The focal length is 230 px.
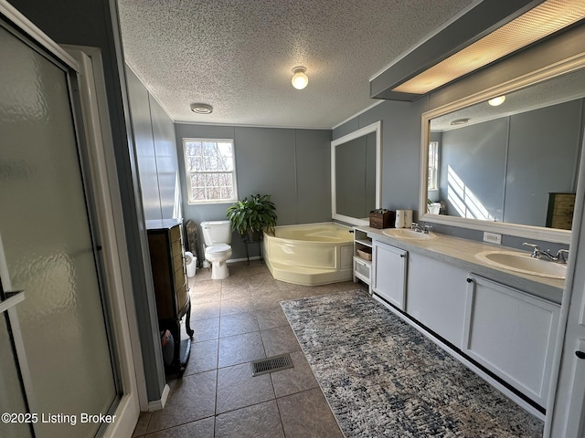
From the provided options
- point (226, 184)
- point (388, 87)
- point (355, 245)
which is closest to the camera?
point (388, 87)

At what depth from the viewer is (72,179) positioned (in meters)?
1.12

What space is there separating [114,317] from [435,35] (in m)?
2.88

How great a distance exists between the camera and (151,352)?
1.48 m

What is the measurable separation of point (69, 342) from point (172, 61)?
2180 mm

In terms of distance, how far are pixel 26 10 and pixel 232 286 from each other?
3049 mm

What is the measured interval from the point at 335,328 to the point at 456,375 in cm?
99

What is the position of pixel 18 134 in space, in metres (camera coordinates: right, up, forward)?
(-1.00, 0.31, 0.85)

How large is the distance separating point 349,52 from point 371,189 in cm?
196

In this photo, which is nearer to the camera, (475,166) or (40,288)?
(40,288)

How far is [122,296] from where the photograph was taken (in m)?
1.38

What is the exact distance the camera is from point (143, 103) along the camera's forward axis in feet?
7.34

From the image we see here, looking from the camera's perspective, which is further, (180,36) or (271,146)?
(271,146)

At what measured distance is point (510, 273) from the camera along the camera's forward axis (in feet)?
4.54

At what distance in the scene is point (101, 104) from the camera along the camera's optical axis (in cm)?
125

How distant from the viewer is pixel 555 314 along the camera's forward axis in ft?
4.09

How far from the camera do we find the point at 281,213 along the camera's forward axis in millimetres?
4516

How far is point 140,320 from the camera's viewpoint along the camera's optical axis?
1443 mm

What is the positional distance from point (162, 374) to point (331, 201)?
3843 millimetres

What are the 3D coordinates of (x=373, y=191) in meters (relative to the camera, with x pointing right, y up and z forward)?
(1.21, 0.42, 3.46)

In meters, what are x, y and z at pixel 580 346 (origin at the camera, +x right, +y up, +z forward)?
(1.19, -0.53, 0.96)

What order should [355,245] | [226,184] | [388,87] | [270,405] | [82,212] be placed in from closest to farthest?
[82,212] < [270,405] < [388,87] < [355,245] < [226,184]
